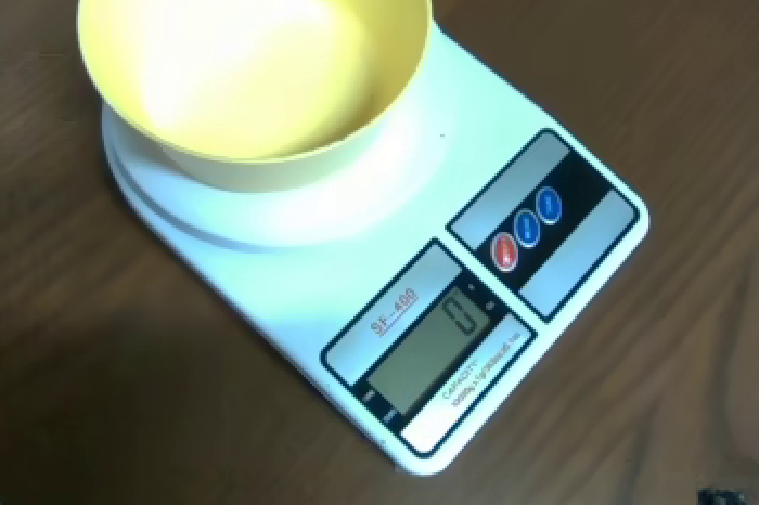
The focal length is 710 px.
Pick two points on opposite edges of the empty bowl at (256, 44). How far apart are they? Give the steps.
Physical span ≈ 11.8 cm
Opposite edges: (79, 33), (428, 33)
Apparent span = 428 - 79 = 349 px
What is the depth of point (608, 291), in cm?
29.8
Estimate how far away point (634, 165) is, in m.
0.32
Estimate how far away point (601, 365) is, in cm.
28.6
